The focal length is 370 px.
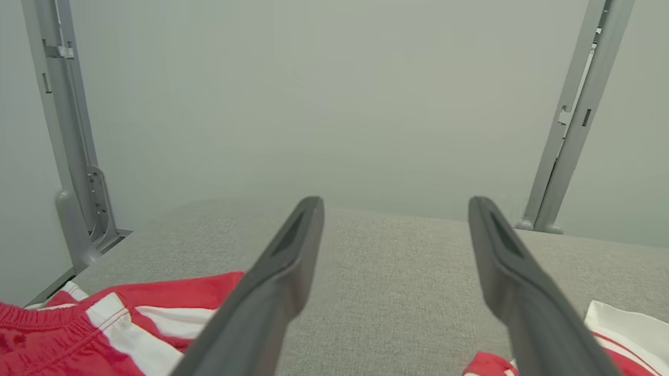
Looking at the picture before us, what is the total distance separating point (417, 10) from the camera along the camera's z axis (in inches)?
25.49

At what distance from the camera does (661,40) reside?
0.584 metres

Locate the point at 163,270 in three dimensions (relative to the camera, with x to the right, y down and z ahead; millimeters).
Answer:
(-168, 82, 382)

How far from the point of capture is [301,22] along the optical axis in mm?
692

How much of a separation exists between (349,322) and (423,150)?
50.9 cm

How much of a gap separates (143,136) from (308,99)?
0.379 metres

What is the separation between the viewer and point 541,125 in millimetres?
687

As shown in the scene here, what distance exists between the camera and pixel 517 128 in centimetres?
69.7

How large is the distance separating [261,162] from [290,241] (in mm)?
751

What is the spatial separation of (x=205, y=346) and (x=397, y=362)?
24.5 centimetres

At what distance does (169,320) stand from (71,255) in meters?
0.666

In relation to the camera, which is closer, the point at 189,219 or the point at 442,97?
the point at 189,219

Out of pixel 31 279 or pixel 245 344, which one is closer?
pixel 245 344

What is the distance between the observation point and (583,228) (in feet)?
2.475

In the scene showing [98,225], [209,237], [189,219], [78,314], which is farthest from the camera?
[98,225]

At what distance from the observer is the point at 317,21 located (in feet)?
2.250

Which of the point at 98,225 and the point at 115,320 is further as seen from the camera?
the point at 98,225

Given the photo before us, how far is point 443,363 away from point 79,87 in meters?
0.888

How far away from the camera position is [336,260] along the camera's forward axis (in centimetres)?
39.1

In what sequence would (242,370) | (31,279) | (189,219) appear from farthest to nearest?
(31,279), (189,219), (242,370)

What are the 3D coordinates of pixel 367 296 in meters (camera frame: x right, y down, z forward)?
(0.031, 0.101, 0.339)

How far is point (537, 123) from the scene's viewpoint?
0.687 metres

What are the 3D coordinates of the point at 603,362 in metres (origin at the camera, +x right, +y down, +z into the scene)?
(0.045, 0.030, 0.056)
